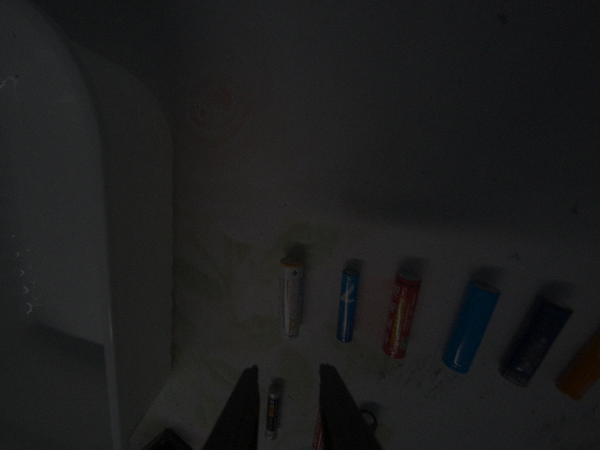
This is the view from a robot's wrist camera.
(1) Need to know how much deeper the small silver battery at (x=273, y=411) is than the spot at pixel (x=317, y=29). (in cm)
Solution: 4.9
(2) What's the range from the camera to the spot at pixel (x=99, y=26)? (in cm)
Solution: 14.5
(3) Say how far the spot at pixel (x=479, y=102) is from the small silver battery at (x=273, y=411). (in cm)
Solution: 21.8
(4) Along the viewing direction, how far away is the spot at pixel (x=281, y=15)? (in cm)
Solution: 13.3
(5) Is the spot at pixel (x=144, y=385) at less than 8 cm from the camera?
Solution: no
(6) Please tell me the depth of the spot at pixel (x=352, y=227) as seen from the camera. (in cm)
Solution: 15.2
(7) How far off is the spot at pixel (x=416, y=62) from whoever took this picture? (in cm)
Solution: 13.0
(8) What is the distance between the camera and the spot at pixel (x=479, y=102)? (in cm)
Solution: 13.1
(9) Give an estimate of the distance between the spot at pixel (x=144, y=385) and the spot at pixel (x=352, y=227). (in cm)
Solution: 15.5
